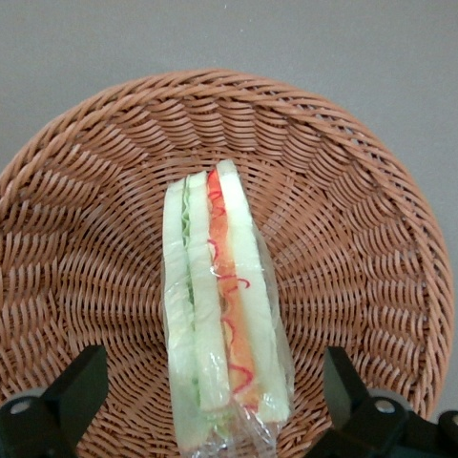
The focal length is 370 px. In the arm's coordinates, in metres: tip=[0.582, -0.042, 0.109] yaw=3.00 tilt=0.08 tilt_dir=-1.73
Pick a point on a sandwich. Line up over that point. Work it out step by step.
Sandwich: pixel (221, 310)
Where the gripper would land: (218, 352)
Error right in the picture ≈ 0.001 m
Error up in the picture ≈ 0.018 m
Picture right, in the arm's axes = (cos(yaw), sin(yaw)) = (cos(3.00), sin(3.00)) = (-0.990, 0.141)
Picture up, in the arm's axes = (-sin(yaw), cos(yaw)) = (-0.141, -0.990)
Move = error right × picture right + error up × picture up = 0.001 × (-0.990, 0.141) + 0.018 × (-0.141, -0.990) = (-0.004, -0.018) m
Target = tip + move = (0.582, -0.042) + (-0.004, -0.018) = (0.578, -0.060) m
Length of the move = √((-0.004)² + (-0.018)²) = 0.018 m
Already lined up (within 0.02 m)? 0.018 < 0.02, so yes
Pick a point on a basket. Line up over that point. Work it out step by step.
Basket: pixel (52, 239)
Where the gripper would land: (218, 352)
Error right in the picture ≈ -0.115 m
Error up in the picture ≈ 0.043 m
Picture right, in the arm's axes = (cos(yaw), sin(yaw)) = (cos(3.00), sin(3.00)) = (-0.990, 0.141)
Picture up, in the arm's axes = (-sin(yaw), cos(yaw)) = (-0.141, -0.990)
Move = error right × picture right + error up × picture up = -0.115 × (-0.990, 0.141) + 0.043 × (-0.141, -0.990) = (0.108, -0.059) m
Target = tip + move = (0.582, -0.042) + (0.108, -0.059) = (0.690, -0.101) m
Length of the move = √(0.108² + (-0.059)²) = 0.123 m
Already lined up (within 0.02 m)? 0.123 ≥ 0.02, so no
